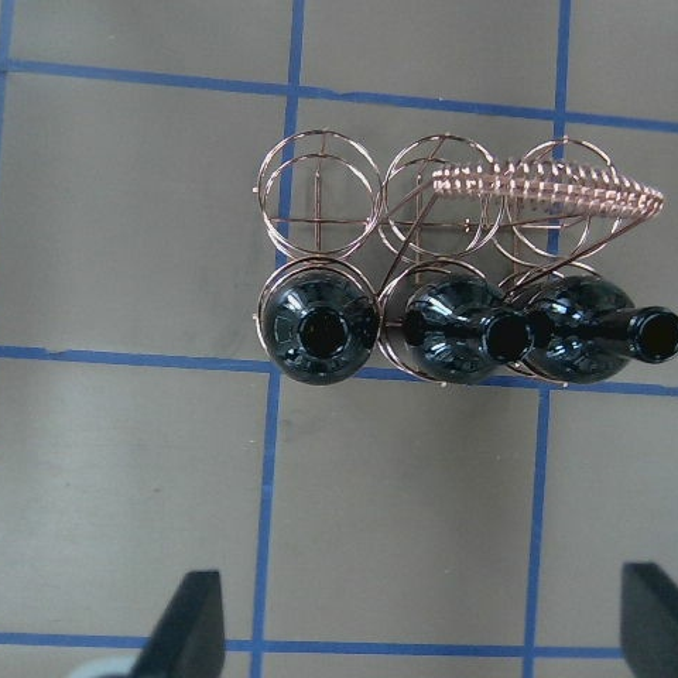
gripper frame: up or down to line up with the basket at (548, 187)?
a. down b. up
b
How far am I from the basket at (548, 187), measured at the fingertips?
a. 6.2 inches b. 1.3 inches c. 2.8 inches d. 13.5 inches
a
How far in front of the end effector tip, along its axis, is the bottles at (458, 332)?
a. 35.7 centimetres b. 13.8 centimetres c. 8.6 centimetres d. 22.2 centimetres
d
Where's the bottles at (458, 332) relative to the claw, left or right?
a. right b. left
a
